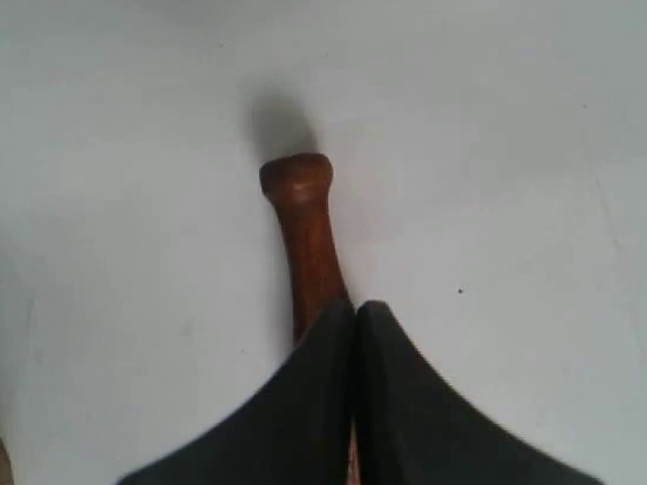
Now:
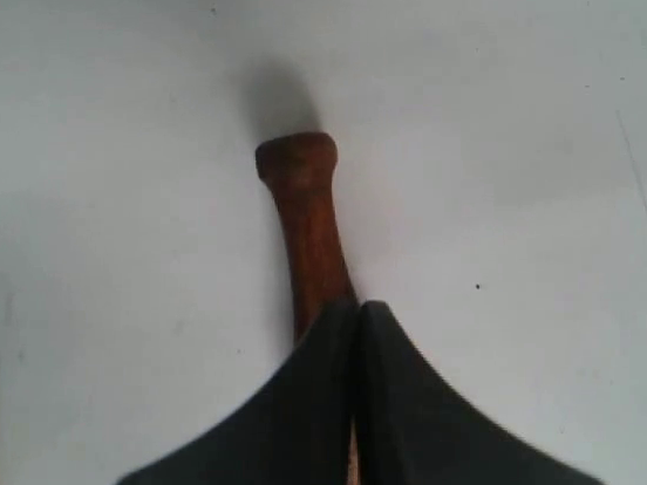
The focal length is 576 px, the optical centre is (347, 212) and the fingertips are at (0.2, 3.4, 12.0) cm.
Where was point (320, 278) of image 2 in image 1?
[318, 285]
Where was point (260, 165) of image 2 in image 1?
[264, 182]
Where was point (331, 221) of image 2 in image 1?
[327, 231]
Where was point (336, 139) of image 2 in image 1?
[332, 160]
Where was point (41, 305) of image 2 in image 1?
[58, 309]
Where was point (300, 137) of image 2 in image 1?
[300, 158]
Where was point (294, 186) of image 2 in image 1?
[295, 201]
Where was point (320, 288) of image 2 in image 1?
[318, 294]
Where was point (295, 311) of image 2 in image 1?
[295, 316]
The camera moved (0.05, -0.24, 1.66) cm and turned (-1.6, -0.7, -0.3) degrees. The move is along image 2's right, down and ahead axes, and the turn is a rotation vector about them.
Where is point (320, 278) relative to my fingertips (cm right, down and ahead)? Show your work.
Match in image 1: (318, 285)
Lens distortion: small
Without the rotation = (318, 285) rotated by (1.6, 0.7, 0.3) degrees = (325, 269)
Shift in y = 269 - 278 = -9 px, too small to triangulate
Depth by eye ≈ 17.0 cm
Right of the camera = (x - centre x) · depth / focal length = (320 - 347) · 17.0 / 576 = -0.8 cm
Down from the camera = (y - centre y) · depth / focal length = (278 - 212) · 17.0 / 576 = 1.9 cm
From the fingertips = (right, down, depth) - fingertips = (-0.8, 1.9, 17.0) - (0.2, 3.4, 12.0) = (-1.0, -1.5, 5.0) cm
Is that point where the fingertips would close? no
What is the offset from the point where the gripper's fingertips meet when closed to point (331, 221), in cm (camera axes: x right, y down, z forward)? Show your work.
Match in image 1: (327, 231)
Lens distortion: small
Without the rotation = (327, 231) rotated by (1.6, 0.7, 0.3) degrees = (334, 215)
Shift in y = 215 - 221 = -6 px, too small to triangulate
Depth by eye ≈ 17.3 cm
Right of the camera = (x - centre x) · depth / focal length = (331 - 347) · 17.3 / 576 = -0.5 cm
Down from the camera = (y - centre y) · depth / focal length = (221 - 212) · 17.3 / 576 = 0.3 cm
From the fingertips = (right, down, depth) - fingertips = (-0.5, 0.3, 17.3) - (0.2, 3.4, 12.0) = (-0.7, -3.1, 5.3) cm
Is that point where the fingertips would close? no
